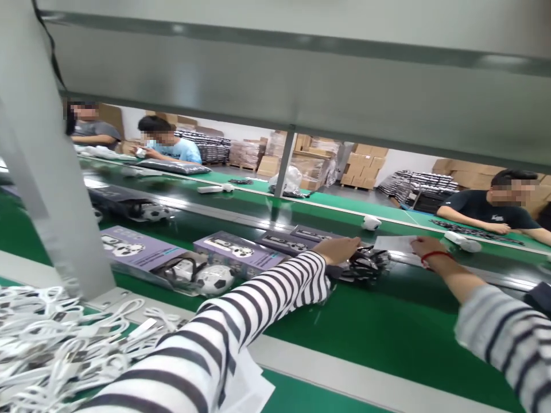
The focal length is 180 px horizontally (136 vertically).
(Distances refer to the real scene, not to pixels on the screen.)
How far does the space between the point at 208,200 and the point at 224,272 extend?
80.5 cm

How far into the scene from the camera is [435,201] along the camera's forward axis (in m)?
2.90

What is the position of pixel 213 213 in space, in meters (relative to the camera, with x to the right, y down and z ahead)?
(-0.229, 0.034, 0.754)

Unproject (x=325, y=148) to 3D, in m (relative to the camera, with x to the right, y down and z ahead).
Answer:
(1.407, -2.162, 4.864)

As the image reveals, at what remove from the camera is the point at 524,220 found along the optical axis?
966mm

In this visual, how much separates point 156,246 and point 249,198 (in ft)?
2.60

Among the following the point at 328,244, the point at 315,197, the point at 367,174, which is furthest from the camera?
the point at 367,174

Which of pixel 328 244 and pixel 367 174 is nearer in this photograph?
pixel 328 244

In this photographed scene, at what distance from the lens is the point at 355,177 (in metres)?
4.94

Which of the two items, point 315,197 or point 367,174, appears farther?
point 367,174

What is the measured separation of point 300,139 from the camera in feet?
13.38

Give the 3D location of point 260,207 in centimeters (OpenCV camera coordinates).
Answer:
(-8.3, 0.7, 117.2)

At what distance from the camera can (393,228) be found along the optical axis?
30.65 inches

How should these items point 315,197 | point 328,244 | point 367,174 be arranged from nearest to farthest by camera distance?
point 328,244, point 315,197, point 367,174

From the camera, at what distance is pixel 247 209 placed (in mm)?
1130

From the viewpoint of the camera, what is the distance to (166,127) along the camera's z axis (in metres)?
1.68

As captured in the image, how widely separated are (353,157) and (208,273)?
5.36 m

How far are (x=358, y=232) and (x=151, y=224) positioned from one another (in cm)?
76.9

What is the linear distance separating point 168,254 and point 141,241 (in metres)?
0.08

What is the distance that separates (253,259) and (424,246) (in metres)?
0.37

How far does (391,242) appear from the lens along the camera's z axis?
424mm

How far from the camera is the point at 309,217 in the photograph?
1.06 meters
